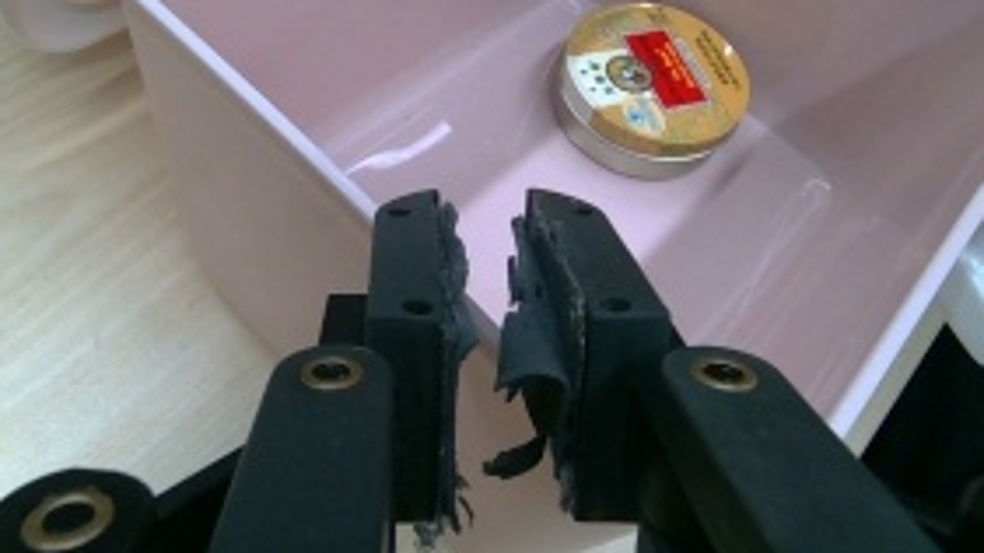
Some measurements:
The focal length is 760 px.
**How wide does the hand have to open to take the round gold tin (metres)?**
0.071

